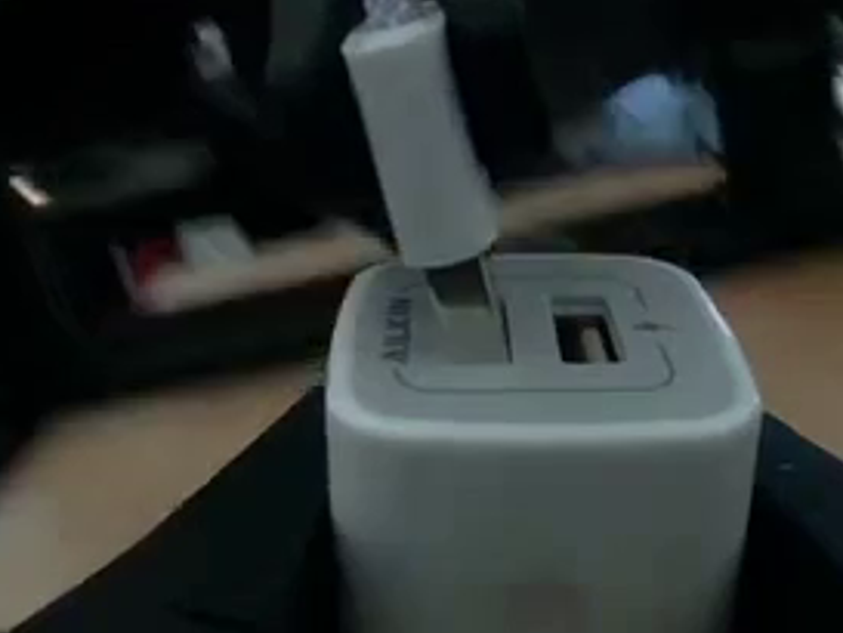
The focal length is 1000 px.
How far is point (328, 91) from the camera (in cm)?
9.7
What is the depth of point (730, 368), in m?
0.079
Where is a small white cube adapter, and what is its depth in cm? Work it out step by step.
Location: (538, 470)
Edges: (338, 531), (745, 531)
Size in the image = 745 − 338 = 407 px
Actual size ≈ 3.1 cm
Depth = focal length × actual size / size in the image = 1000 × 3.1 / 407 = 7.6 cm
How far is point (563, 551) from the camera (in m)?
0.075
